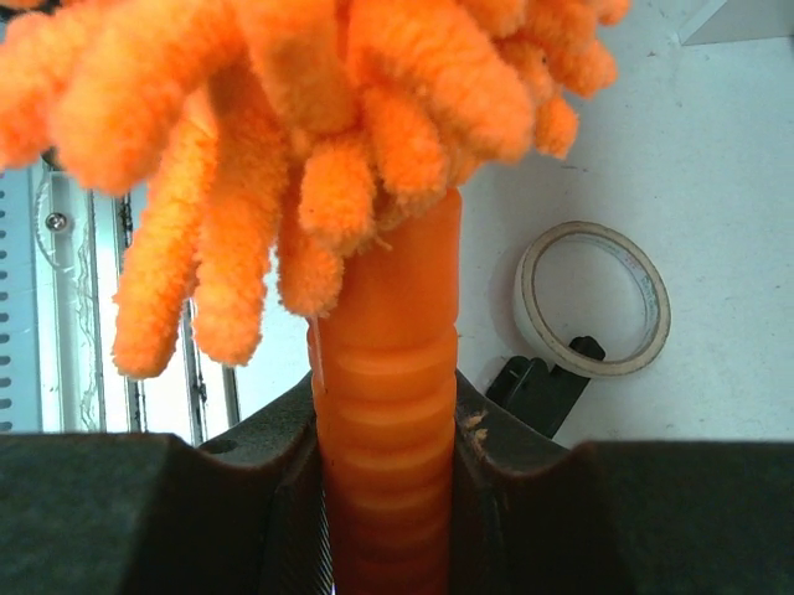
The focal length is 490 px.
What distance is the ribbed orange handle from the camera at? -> 74 millimeters
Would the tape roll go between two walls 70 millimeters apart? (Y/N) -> N
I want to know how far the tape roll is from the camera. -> 267 millimeters
